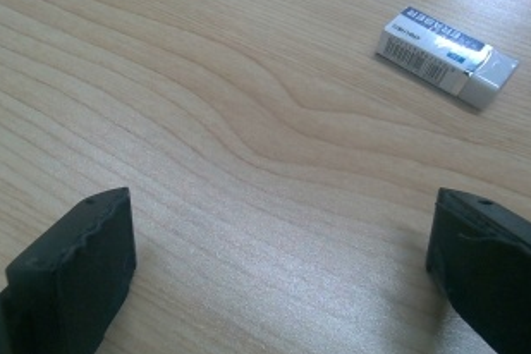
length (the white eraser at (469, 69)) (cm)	4.4
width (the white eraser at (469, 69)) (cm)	1.9
